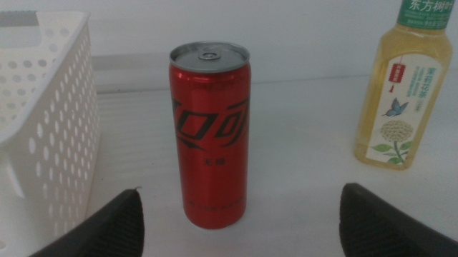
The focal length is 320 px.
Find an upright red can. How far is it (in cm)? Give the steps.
Location: (211, 132)
Edge pixels: (175, 135), (248, 135)
Size in the image = 248 - 175 = 73 px
True size ≈ 5.2 cm
Distance from the camera = focal length · true size / size in the image = 320 · 5.2 / 73 = 22.8 cm
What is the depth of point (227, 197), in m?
0.25
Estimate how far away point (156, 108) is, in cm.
45.6
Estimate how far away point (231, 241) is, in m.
0.27
